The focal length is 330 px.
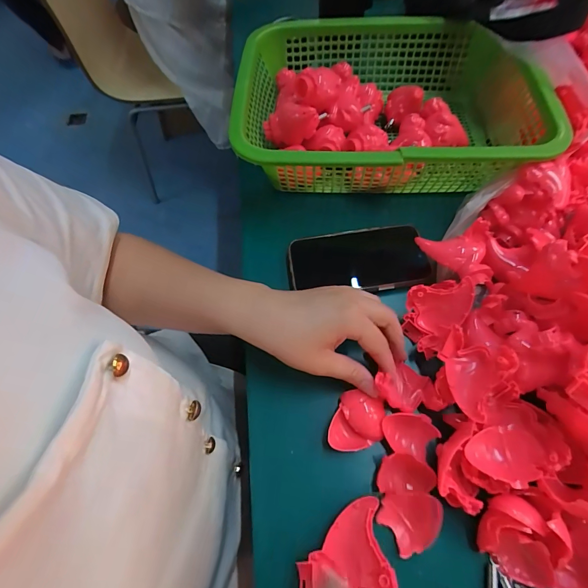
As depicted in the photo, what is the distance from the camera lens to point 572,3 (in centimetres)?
32.4

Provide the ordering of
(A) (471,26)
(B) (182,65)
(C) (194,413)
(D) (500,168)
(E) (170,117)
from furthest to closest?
(E) (170,117) → (B) (182,65) → (A) (471,26) → (D) (500,168) → (C) (194,413)

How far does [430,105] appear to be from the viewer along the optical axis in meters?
0.40

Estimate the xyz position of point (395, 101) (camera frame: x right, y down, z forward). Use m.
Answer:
(0.134, -0.254, 0.420)

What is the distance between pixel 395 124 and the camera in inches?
16.88

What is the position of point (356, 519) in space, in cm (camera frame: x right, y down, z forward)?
(4.7, 16.8, 26.1)

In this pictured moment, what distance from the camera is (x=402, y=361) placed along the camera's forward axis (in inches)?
12.23

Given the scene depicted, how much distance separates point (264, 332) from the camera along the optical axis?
267mm

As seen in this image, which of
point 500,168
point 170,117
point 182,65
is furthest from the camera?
point 170,117

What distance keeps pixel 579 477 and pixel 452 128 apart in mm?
367

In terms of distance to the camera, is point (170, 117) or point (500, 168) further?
point (170, 117)

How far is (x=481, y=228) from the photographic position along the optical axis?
33.8cm

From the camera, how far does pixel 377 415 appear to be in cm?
28.8

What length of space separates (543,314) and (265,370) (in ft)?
0.80

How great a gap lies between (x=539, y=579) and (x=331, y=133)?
441mm

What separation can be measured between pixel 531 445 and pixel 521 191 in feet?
0.76

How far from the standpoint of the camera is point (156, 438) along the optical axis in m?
0.20

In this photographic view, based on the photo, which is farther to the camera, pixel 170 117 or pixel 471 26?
pixel 170 117

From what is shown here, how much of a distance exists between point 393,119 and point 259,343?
350 mm

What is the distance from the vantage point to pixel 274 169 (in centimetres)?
36.7

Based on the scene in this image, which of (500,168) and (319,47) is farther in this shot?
(319,47)

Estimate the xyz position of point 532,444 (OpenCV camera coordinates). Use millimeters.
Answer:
(172, 108, 242)

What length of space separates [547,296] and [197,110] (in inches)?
40.73
